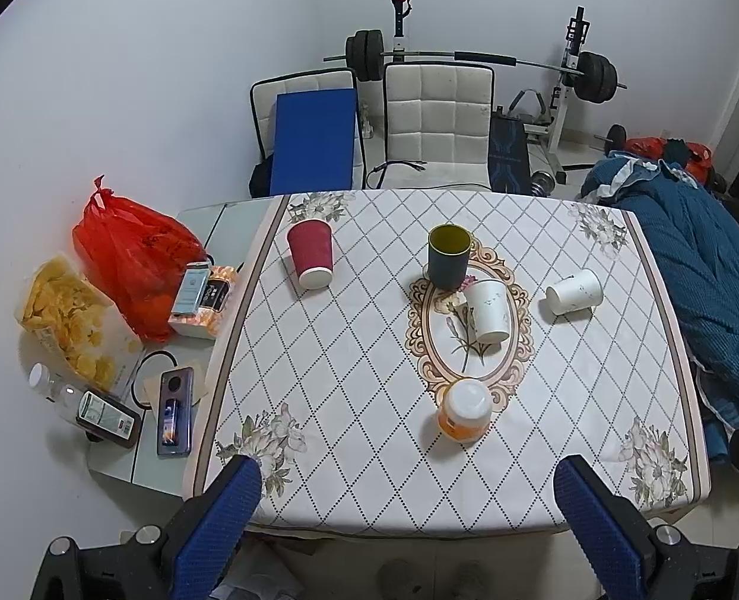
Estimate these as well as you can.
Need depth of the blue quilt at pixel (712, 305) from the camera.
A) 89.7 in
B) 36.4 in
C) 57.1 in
B) 36.4 in
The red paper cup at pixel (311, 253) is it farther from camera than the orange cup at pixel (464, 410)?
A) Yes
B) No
A) Yes
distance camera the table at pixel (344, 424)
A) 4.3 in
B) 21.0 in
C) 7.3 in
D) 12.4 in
B) 21.0 in
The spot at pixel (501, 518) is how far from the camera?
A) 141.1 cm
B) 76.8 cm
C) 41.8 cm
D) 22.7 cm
C) 41.8 cm
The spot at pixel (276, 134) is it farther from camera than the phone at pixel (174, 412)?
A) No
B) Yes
B) Yes
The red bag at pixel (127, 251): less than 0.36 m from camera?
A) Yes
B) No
B) No
